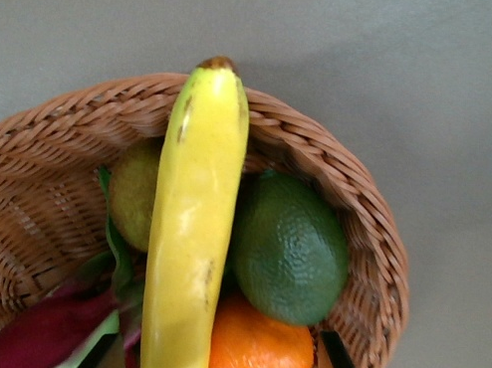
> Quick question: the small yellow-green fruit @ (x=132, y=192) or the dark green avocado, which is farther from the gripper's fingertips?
The small yellow-green fruit.
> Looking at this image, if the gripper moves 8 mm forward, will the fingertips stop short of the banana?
Yes.
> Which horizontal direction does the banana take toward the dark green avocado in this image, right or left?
Right.
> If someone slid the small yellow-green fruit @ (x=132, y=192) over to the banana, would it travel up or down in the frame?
Down.
